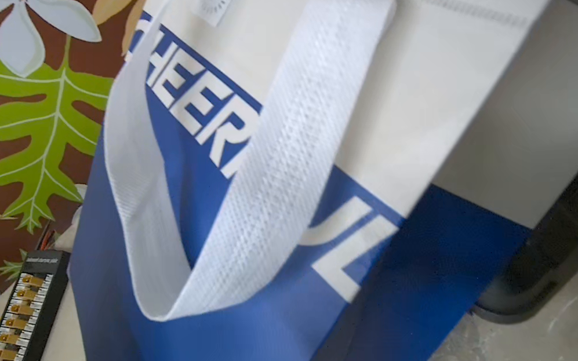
Question: How long would a straight line from the white woven handle at pixel (317, 118) to the blue-and-white fabric takeout bag at pixel (436, 70) be?
Answer: ~1.3 inches

Question: What depth would a depth sensor at the camera report for the white woven handle at pixel (317, 118)?
Answer: ~4.4 inches

Question: how far the surface at (223, 108) from the surface at (274, 46)
Answer: ~1.3 inches

Question: I'd like the distance from the camera to the blue-and-white fabric takeout bag at pixel (436, 70).
Answer: ~4.2 inches

Question: The surface at (225, 131) is how far from the camera?
Answer: ~6.2 inches

Question: Camera-to-surface at (274, 46) range?
Answer: ~5.9 inches

